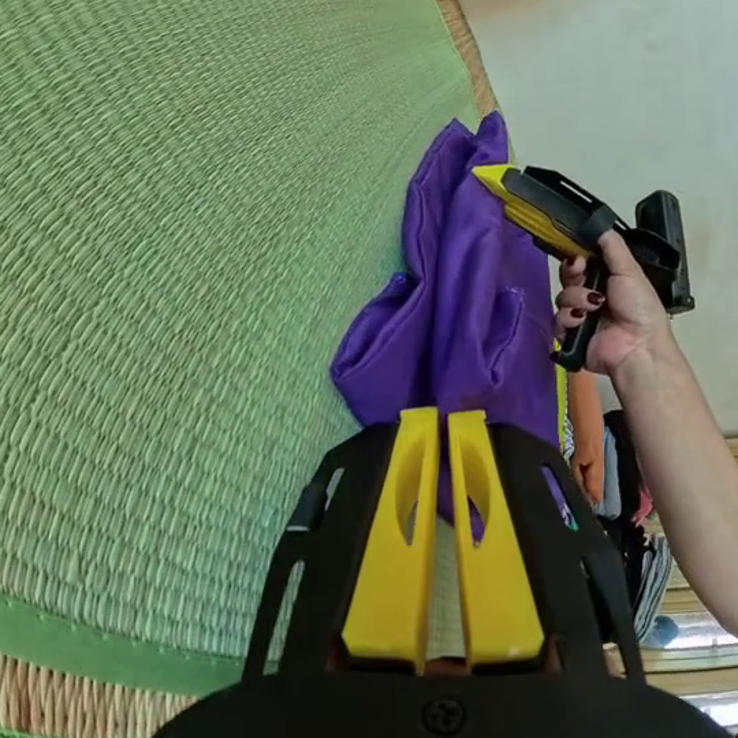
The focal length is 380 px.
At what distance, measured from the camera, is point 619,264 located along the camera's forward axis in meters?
0.236

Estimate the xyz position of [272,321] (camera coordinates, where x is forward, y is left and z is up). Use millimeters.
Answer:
(156, 39, 19)

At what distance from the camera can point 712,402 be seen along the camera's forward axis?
121.2cm

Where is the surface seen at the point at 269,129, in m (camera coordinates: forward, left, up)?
(0.164, 0.050, 0.113)

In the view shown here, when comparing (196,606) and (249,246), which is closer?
(196,606)

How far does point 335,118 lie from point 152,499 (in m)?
0.224

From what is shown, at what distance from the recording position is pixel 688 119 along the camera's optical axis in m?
0.559

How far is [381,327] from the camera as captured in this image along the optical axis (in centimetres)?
19.5

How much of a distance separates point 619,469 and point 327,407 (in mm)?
1368

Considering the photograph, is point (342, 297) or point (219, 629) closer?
point (219, 629)

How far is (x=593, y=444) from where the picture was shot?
82.0cm

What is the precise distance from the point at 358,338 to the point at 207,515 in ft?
0.357

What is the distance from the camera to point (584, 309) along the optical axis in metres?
0.261

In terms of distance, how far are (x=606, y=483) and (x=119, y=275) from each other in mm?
1421

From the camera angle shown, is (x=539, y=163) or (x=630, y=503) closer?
(x=539, y=163)

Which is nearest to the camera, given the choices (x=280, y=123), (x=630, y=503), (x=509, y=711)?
(x=509, y=711)

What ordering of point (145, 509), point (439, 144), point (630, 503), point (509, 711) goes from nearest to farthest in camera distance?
point (509, 711) → point (145, 509) → point (439, 144) → point (630, 503)

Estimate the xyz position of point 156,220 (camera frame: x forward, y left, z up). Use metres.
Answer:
(0.114, 0.070, 0.049)

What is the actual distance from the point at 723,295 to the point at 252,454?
135.1cm

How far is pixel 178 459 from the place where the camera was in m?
0.110

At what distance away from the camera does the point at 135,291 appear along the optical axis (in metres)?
0.106

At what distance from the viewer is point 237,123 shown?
14.6cm

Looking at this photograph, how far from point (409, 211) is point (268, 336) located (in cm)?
17.0
